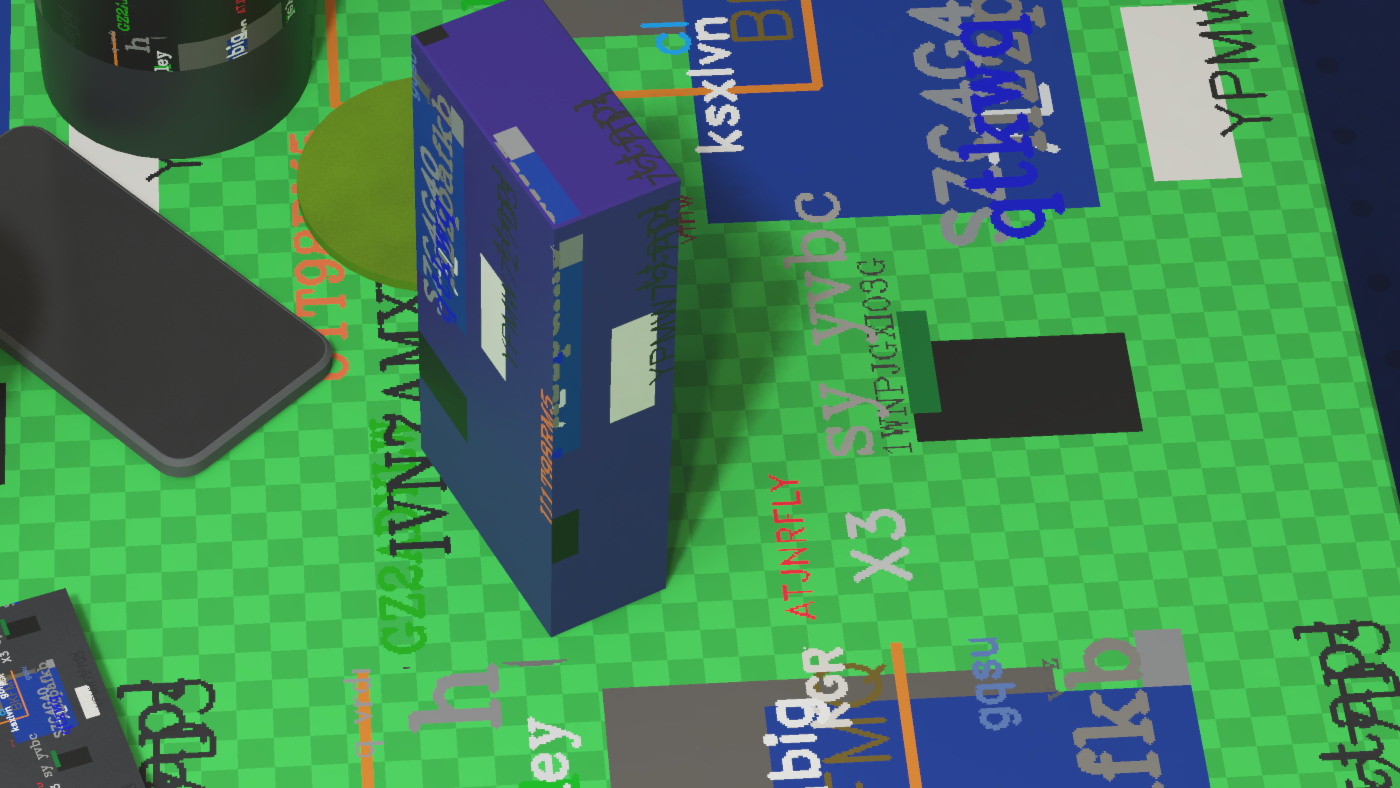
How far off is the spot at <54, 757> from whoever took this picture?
136 cm.

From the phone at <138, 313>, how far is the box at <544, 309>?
22 cm.

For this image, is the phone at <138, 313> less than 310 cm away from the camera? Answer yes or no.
Yes.

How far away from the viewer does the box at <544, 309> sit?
130 cm.

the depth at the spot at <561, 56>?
131 cm.

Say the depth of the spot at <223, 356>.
147 cm.

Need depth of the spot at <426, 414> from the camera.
144 cm.

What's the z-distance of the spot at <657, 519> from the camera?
139 cm.

